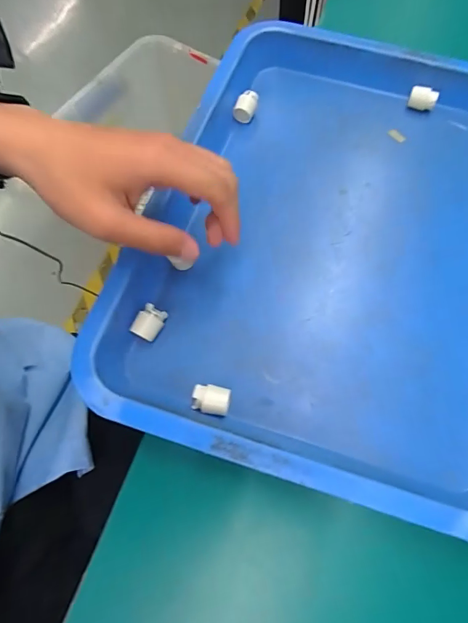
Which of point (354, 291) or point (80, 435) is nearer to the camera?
point (354, 291)

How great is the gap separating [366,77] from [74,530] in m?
0.58

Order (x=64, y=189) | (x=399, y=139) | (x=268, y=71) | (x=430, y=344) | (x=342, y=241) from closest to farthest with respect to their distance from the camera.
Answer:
(x=64, y=189) → (x=430, y=344) → (x=342, y=241) → (x=399, y=139) → (x=268, y=71)

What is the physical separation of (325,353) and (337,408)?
0.145 ft

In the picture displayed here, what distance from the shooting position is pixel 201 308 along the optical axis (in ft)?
1.08

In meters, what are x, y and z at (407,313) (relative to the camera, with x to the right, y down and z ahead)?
(0.150, 0.002, 0.309)

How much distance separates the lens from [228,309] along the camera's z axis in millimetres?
326

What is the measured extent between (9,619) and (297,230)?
0.48 meters

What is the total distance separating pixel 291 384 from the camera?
0.981 ft

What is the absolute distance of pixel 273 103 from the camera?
40.6 cm

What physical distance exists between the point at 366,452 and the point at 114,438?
0.26m

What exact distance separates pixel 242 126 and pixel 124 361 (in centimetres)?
27.1

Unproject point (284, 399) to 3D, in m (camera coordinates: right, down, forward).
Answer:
(0.041, 0.069, 0.295)

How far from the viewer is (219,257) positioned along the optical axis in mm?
349

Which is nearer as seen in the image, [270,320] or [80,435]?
[270,320]

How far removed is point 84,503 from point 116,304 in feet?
0.80

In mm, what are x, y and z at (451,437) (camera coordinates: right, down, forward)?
(166, 96, 273)

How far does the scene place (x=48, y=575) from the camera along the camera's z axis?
413mm

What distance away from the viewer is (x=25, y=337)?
45.7 centimetres

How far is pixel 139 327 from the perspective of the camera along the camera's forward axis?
31.1cm

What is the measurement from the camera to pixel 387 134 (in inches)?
14.90

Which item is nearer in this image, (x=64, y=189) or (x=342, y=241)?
(x=64, y=189)

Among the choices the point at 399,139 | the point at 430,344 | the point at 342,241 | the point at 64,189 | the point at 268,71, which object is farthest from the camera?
the point at 268,71
